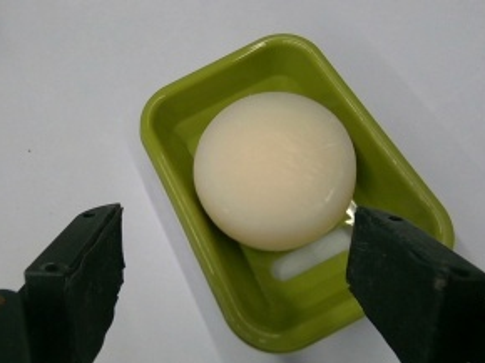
The actual distance between the dish near 173,158 and the soap near 275,169 is close to 5 cm.
Seen from the camera, the soap near 275,169 lies at a depth of 14 cm.
The camera sees the dish near 173,158 at a depth of 17 cm.
